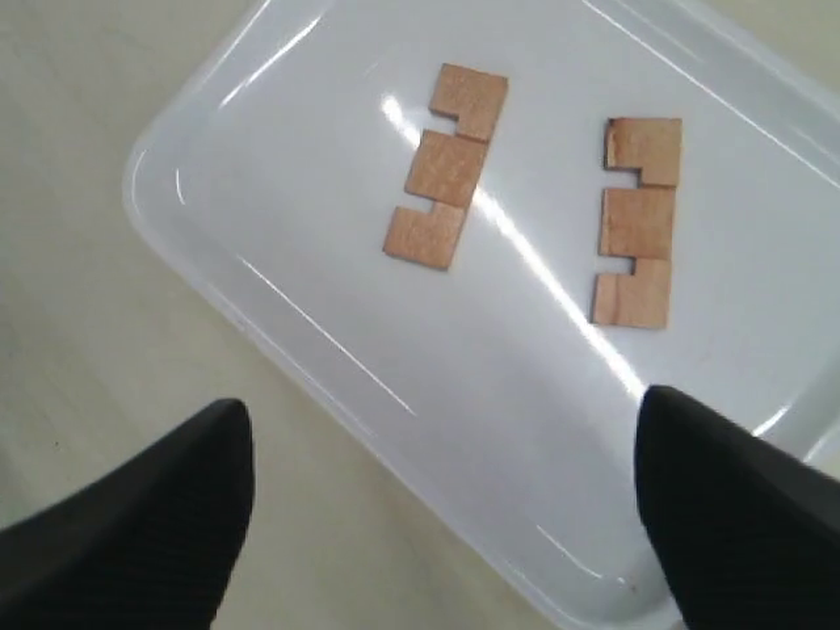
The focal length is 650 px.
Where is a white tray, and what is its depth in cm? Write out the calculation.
Position in the image: (474, 374)
Edge pixels: (354, 433), (731, 27)
Span in pixels = √((731 − 354)² + (433 − 27)²) = 554 px
Actual span ≈ 20.0 cm
Depth = focal length × actual span ÷ span in pixels = 650 × 20.0 ÷ 554 = 23.5 cm
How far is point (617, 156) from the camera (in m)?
0.235
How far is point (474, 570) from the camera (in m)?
0.229
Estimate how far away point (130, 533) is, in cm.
7.8
